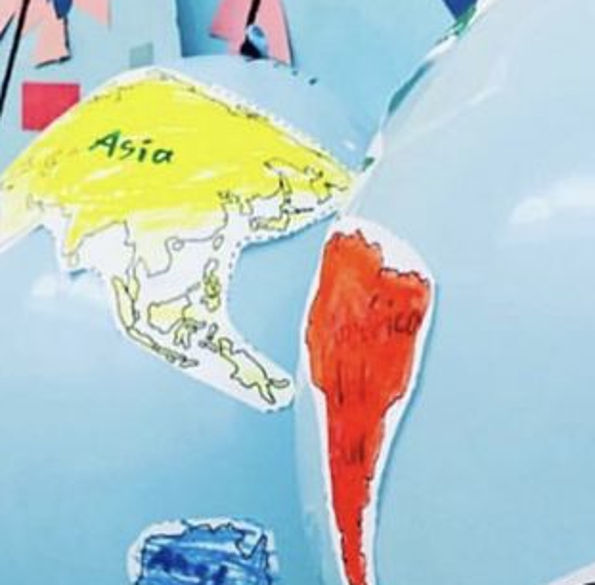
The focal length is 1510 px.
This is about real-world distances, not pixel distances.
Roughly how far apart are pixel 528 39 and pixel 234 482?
0.15 metres

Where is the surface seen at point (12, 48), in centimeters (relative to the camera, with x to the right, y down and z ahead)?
(-14, -12, 72)

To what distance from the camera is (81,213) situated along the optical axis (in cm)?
41

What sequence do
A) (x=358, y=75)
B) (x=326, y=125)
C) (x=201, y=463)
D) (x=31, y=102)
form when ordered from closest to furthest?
(x=201, y=463)
(x=326, y=125)
(x=358, y=75)
(x=31, y=102)

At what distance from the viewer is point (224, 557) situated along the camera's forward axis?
39cm

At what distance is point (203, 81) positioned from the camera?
0.46m

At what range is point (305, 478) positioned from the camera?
1.12ft

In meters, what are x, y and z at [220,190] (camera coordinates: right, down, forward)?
(-0.02, -0.03, 0.41)

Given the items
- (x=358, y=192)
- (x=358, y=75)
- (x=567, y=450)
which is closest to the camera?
(x=567, y=450)

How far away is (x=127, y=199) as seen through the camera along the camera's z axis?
41 cm

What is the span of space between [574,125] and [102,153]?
18cm

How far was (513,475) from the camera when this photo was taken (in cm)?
28

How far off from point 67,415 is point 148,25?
0.28 meters

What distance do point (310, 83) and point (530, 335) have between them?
0.73 feet

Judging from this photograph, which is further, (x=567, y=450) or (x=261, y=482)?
(x=261, y=482)

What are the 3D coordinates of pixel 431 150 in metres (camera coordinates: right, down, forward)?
(0.03, -0.03, 0.31)

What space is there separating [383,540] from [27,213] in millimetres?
169

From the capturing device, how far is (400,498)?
1.00ft

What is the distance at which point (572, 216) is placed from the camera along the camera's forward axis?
0.27 metres

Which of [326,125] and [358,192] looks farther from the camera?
[326,125]

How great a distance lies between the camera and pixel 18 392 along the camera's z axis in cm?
40

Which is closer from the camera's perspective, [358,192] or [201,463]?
[358,192]

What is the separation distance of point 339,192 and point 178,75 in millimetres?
69
